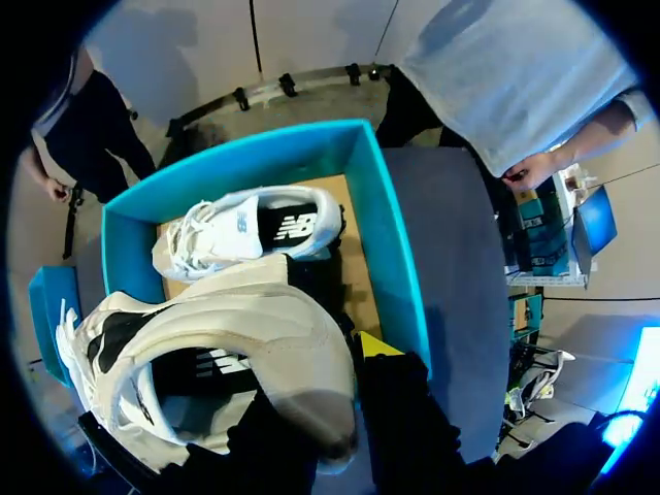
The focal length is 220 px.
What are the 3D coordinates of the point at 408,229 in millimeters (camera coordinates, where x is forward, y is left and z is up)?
(360, -111, 42)

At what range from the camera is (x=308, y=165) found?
0.909 ft

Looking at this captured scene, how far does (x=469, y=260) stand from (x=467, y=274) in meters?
0.03

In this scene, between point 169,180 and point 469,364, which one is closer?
point 169,180

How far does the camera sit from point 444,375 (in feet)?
1.15

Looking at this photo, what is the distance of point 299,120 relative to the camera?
46.04 inches

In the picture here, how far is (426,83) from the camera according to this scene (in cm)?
34.7

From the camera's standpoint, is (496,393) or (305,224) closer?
(305,224)

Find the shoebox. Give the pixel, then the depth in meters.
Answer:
[391, 236], 0.224 meters

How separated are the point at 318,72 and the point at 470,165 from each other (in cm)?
141.6

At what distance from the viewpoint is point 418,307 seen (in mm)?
204

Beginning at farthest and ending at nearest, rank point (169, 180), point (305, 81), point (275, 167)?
point (305, 81) > point (275, 167) > point (169, 180)

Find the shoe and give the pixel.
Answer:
(226, 351)

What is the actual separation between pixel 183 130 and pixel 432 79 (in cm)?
158.1

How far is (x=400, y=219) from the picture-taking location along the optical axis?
205 mm

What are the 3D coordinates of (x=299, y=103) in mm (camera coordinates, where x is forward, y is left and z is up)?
(1180, 300, 1007)

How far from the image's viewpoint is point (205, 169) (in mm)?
199

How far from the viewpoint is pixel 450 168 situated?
0.39 meters

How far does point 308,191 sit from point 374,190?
0.240 feet
